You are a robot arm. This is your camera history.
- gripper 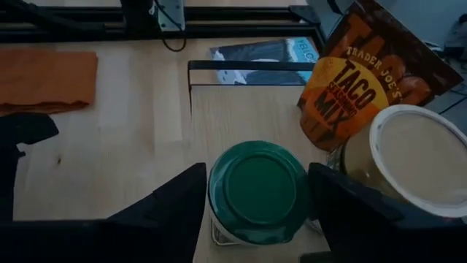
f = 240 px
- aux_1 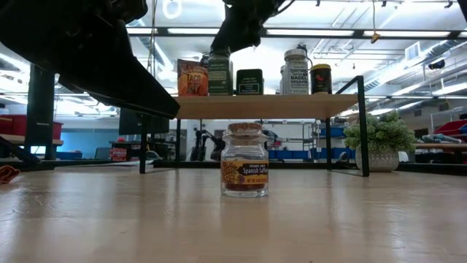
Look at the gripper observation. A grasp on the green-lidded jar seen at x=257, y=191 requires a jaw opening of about 0.043 m.
